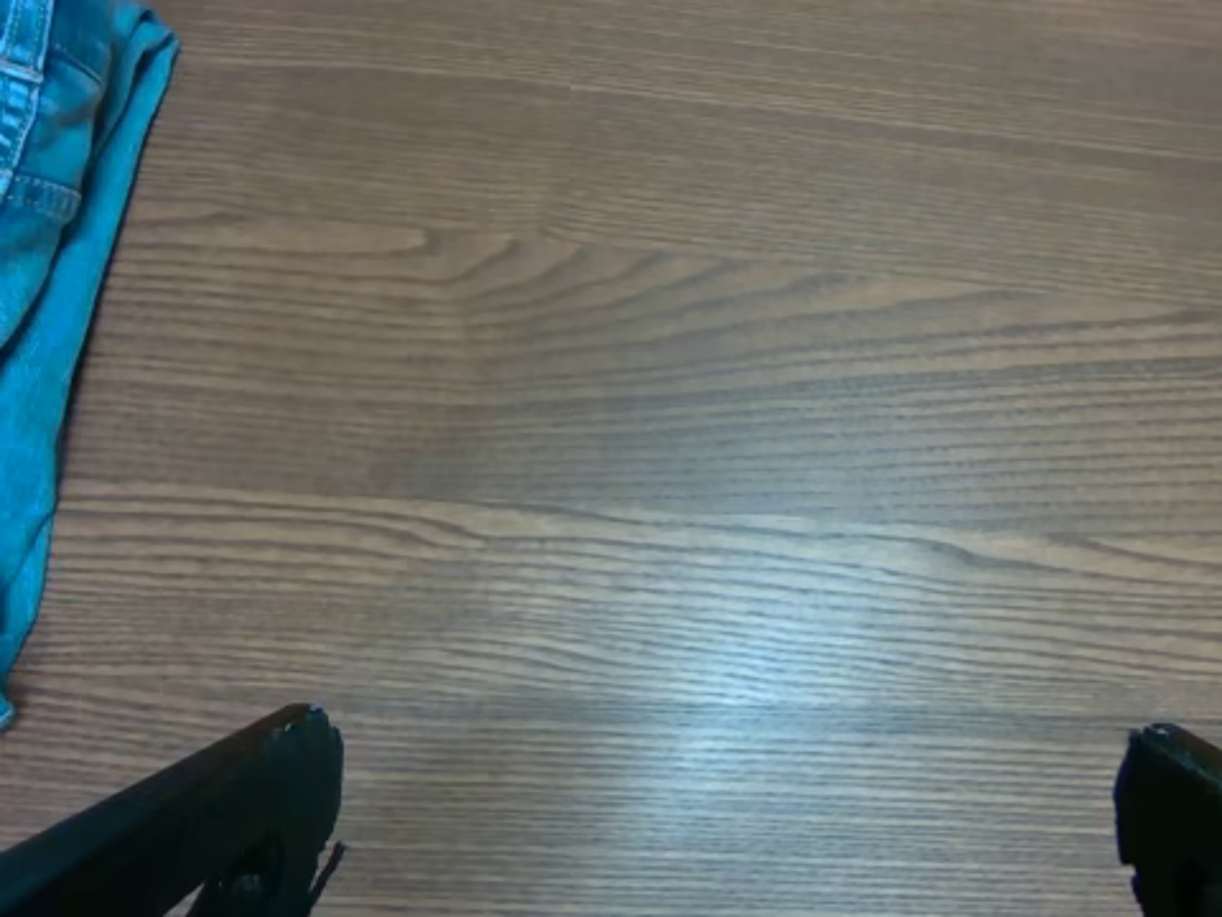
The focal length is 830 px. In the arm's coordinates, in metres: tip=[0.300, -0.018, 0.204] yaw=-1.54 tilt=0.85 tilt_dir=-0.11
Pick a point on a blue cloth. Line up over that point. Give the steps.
Blue cloth: at (47, 72)
Spot straight below the gripper: (640, 778)
Error right in the image ~ -0.226 m
Error up in the image ~ 0.233 m
Image right, in the arm's axes = (cos(yaw), sin(yaw)) = (cos(-1.54), sin(-1.54)) = (0.031, -1.000)
Image up, in the arm's axes = (-sin(yaw), cos(yaw)) = (1.000, 0.031)
Move = error right * image right + error up * image up = -0.226 * (0.031, -1.000) + 0.233 * (1.000, 0.031) = (0.226, 0.233) m
New position = tip + move = (0.300, -0.018) + (0.226, 0.233) = (0.526, 0.215) m
Length of the move = sqrt(0.226**2 + 0.233**2) = 0.325 m
Already lined up (within 0.02 m)? 0.325 >= 0.02, so no
